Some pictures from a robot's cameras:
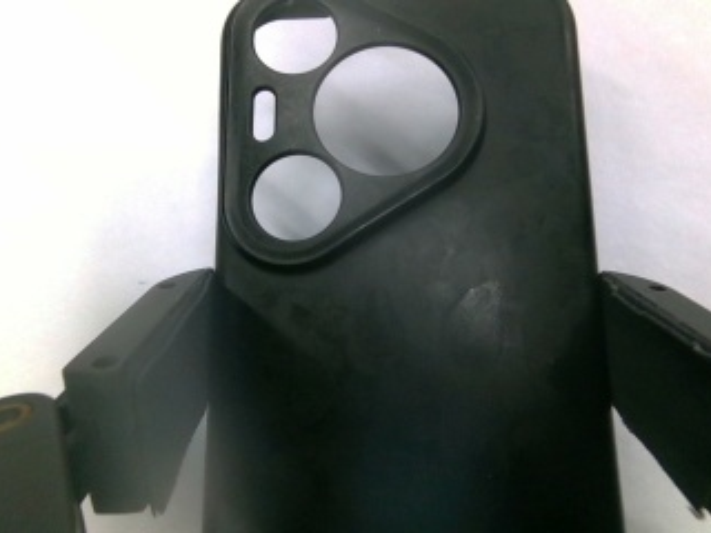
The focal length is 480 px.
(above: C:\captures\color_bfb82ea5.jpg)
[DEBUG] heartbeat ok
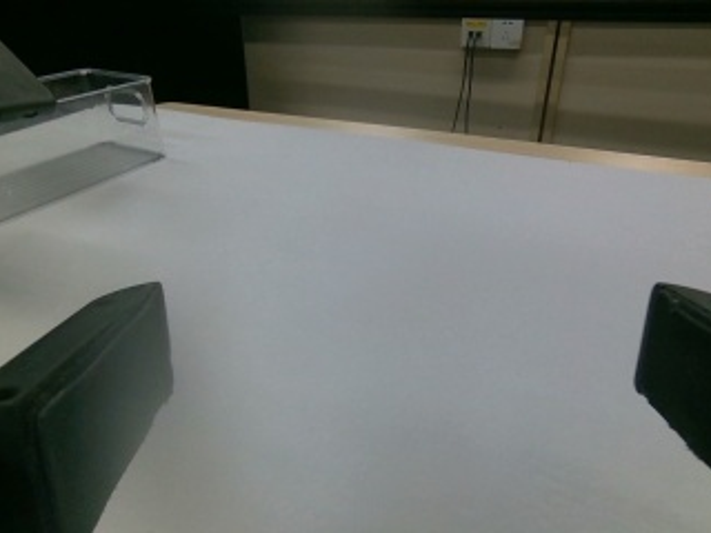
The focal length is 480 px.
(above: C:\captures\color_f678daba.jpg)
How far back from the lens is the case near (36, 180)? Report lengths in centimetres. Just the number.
36.7

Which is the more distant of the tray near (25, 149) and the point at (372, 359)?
tray near (25, 149)

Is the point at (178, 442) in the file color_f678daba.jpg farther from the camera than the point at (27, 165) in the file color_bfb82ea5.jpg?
yes

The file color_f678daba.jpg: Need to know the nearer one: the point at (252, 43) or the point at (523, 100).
point at (523, 100)

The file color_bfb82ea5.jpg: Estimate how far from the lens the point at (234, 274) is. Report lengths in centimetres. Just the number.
8.2

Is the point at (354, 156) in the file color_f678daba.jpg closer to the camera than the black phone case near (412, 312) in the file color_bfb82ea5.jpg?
no

